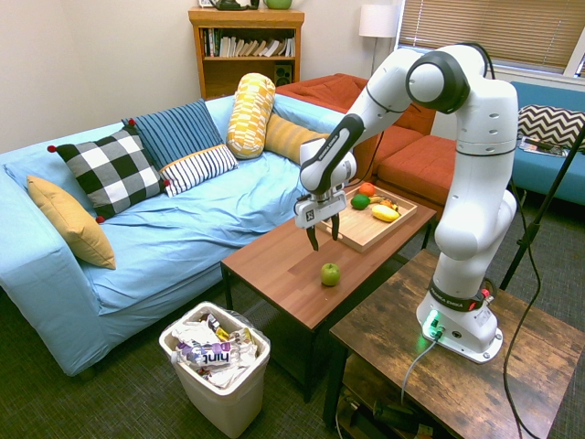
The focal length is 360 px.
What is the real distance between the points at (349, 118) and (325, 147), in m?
0.096
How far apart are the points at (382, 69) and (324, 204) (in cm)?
47.0
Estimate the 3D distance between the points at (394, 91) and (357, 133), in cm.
12.2
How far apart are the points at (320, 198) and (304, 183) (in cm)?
14.1
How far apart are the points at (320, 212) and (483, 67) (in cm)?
58.3
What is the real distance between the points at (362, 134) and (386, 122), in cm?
6.1
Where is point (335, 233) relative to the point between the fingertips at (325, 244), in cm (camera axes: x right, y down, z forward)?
3.4, -3.7, 0.4
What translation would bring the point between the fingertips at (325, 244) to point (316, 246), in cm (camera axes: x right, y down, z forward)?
-3.3, 0.3, -4.1
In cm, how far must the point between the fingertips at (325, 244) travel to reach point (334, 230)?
5.7
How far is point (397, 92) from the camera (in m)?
0.793
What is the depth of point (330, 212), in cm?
117.8
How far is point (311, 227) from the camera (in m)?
1.148
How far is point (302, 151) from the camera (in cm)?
108.2
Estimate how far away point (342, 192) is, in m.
1.183
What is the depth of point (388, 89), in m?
0.793
